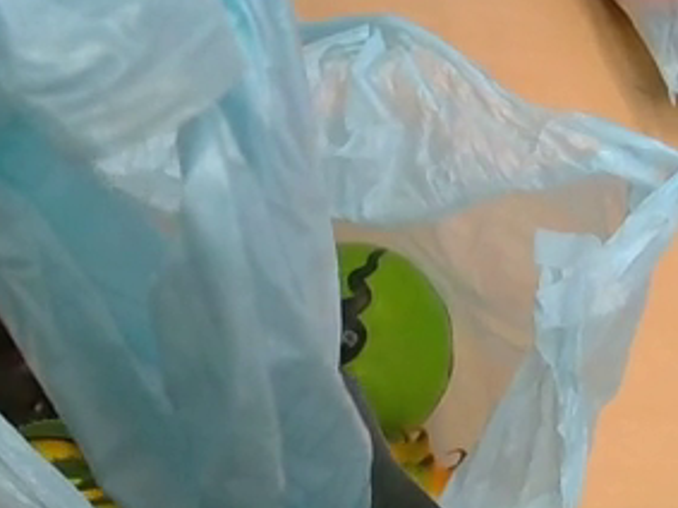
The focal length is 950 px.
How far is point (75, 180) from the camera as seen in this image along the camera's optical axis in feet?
0.22

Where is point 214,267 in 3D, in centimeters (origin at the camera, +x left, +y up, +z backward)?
(0.9, -0.1, -7.1)

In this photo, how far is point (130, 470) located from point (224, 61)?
0.03m

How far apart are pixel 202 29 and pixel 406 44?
23.2 centimetres

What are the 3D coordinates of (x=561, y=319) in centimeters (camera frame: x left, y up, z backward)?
(-5.6, -1.6, -23.5)

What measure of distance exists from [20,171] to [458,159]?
0.749ft

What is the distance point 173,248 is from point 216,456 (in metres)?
0.02

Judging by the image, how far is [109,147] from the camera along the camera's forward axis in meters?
0.07

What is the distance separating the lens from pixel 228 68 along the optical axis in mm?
72

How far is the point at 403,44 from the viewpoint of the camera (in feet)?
0.97

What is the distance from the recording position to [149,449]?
0.07 m

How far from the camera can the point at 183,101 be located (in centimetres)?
7.0

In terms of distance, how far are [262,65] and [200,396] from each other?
26 millimetres

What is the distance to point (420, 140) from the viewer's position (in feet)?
0.95

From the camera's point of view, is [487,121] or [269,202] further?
[487,121]

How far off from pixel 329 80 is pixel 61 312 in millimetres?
232

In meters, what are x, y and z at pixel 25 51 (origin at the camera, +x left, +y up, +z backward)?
(0.021, 0.013, -0.064)

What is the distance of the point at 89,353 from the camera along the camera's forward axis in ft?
0.24

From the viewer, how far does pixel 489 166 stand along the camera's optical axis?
28.2 centimetres
